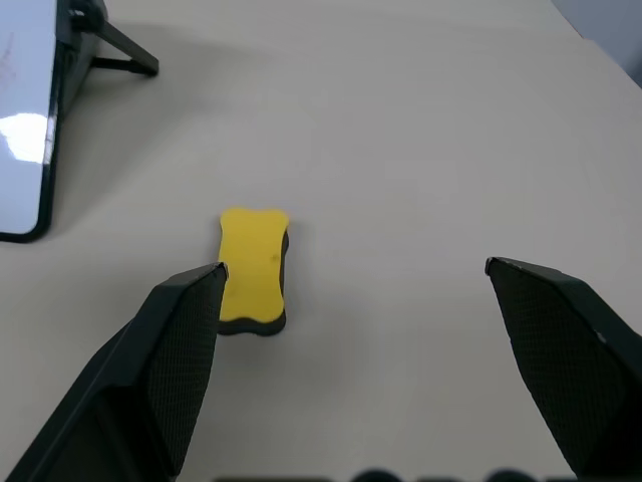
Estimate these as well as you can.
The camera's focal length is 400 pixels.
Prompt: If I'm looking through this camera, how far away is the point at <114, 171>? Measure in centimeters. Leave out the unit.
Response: 24.3

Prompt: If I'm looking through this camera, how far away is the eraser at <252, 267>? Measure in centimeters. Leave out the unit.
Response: 19.3

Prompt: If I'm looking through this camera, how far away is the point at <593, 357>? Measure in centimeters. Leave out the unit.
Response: 6.5

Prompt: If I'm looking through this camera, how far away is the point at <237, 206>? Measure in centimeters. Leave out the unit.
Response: 23.6

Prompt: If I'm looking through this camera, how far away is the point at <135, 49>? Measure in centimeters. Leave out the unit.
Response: 25.4

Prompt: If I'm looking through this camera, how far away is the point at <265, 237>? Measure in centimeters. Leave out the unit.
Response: 20.5

